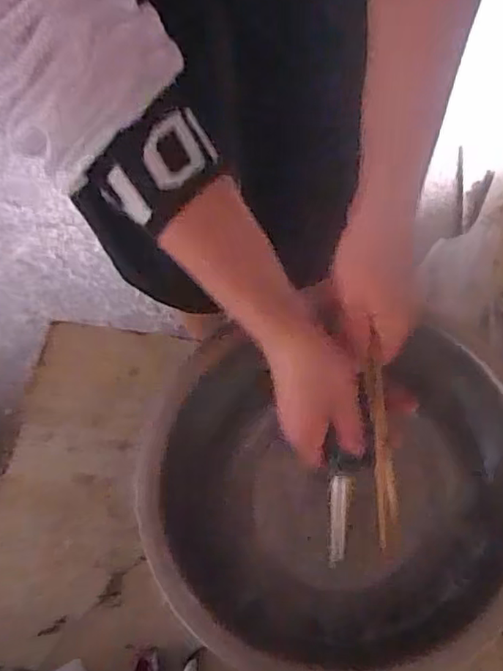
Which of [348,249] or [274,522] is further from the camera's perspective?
[274,522]

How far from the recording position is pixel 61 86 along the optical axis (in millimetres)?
335

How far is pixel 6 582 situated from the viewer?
0.52 meters

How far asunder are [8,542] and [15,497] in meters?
0.04

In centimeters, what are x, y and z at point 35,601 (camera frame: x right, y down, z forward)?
(-19.0, 23.7, 51.0)

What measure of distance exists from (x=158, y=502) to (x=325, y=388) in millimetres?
164

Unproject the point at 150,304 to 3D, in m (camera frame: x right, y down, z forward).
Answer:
(-0.207, -0.057, 1.267)

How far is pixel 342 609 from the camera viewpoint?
1.510 ft

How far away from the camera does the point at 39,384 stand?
61.6cm

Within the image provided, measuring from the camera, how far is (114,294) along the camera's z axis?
1275mm

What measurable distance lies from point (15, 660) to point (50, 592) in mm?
58

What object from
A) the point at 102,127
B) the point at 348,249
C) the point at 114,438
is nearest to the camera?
the point at 102,127

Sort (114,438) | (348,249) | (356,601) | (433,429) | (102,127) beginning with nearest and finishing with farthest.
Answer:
(102,127) → (348,249) → (356,601) → (433,429) → (114,438)

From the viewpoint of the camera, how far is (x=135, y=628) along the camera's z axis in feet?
1.60

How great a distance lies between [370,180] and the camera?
37.9 cm

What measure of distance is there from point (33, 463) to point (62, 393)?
0.07 metres

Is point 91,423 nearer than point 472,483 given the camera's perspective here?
No

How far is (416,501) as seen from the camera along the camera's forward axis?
51.1 centimetres

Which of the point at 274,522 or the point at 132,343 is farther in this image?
the point at 132,343

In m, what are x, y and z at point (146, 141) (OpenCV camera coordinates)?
(-0.059, -0.110, 0.362)

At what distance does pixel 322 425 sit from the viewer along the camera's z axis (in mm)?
411

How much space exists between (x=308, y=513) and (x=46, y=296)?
3.130 ft

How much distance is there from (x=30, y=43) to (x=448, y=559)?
1.516ft
